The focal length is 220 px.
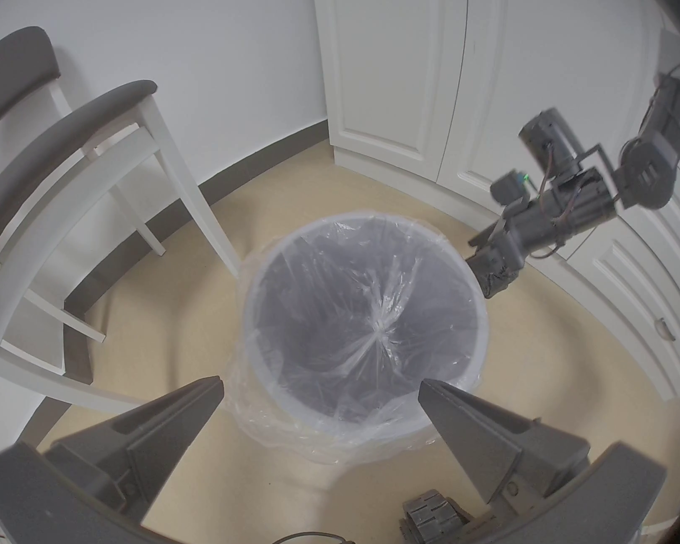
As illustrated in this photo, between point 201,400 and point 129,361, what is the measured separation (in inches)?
22.56

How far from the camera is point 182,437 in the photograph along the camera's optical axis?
5.6 cm

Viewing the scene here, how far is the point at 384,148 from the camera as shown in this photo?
593 millimetres

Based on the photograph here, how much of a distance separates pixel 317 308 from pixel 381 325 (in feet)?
0.282

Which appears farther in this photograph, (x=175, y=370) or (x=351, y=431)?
(x=175, y=370)

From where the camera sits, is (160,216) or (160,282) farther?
(160,216)

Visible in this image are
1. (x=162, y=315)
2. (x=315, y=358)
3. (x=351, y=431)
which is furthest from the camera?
(x=162, y=315)

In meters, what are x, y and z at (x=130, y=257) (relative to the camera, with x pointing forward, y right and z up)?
(0.529, -0.695, 0.053)

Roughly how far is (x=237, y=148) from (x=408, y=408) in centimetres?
86.5

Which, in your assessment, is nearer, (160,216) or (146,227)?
(146,227)

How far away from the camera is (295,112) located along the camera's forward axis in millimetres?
752

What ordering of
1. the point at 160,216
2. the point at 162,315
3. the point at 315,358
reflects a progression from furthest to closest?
1. the point at 160,216
2. the point at 162,315
3. the point at 315,358

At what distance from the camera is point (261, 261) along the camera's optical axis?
0.727ft

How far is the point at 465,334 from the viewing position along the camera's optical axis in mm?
183

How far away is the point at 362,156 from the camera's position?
26.94 inches

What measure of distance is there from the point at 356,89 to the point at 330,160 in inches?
13.19

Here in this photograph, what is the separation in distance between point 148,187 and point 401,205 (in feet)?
2.585

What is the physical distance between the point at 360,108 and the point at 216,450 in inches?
35.09

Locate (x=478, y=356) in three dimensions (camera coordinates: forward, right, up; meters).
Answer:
(0.155, 0.115, -0.068)

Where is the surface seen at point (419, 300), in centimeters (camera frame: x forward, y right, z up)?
(25.6, 9.7, -3.4)

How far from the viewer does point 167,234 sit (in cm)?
60.9

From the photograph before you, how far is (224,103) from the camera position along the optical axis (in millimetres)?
529

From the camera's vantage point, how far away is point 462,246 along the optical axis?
1.798ft
